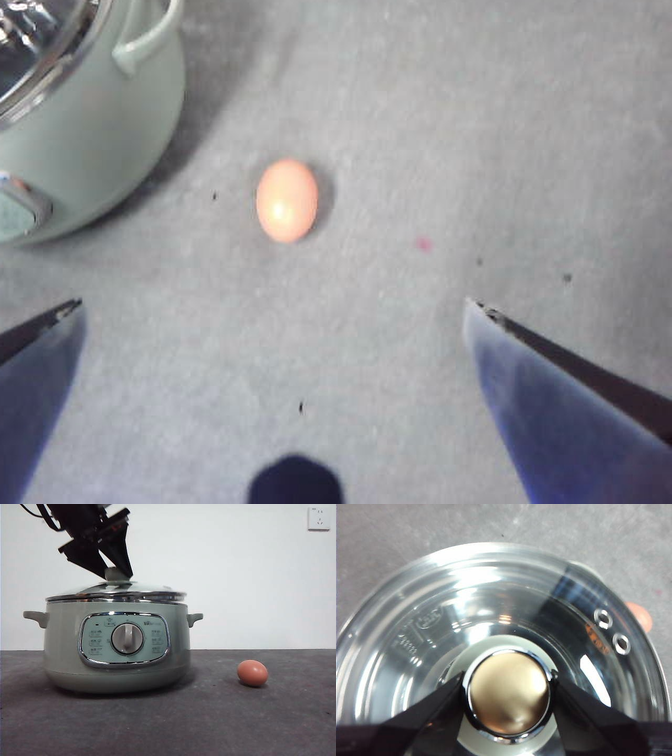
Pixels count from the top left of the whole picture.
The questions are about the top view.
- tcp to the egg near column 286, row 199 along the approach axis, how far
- roughly 23.0 cm
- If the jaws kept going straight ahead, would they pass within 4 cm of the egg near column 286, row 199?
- no
